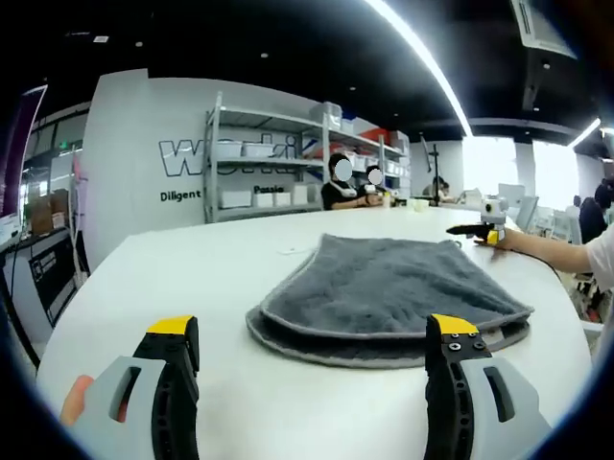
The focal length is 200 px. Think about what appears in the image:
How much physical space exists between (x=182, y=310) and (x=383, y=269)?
0.28 m

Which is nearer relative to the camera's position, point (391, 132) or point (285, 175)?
point (285, 175)

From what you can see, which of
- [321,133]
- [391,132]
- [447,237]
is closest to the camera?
[447,237]

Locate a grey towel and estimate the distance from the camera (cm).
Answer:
(384, 287), 22.8 cm

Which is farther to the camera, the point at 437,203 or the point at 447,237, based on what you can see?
the point at 437,203

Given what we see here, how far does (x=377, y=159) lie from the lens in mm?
3723

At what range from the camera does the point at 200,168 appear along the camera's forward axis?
2.17 m

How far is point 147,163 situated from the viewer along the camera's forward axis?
1.68 meters

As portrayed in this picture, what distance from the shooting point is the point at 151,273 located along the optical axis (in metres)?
0.29

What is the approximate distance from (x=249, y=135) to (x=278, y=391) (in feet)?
9.46

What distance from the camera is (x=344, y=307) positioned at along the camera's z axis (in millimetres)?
191

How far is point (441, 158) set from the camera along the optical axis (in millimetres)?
4555

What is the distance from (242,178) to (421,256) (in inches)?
101.73

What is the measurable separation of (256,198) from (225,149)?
70.5 centimetres

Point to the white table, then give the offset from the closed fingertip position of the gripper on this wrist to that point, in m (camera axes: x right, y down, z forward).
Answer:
[192, 278], offset (-0.194, 0.031, 0.166)

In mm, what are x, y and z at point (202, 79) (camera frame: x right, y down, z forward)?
(-1447, -2027, 1877)

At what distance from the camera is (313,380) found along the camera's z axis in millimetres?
119

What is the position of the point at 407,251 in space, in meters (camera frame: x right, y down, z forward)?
(0.189, 0.043, 0.364)

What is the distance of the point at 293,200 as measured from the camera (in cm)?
267.1
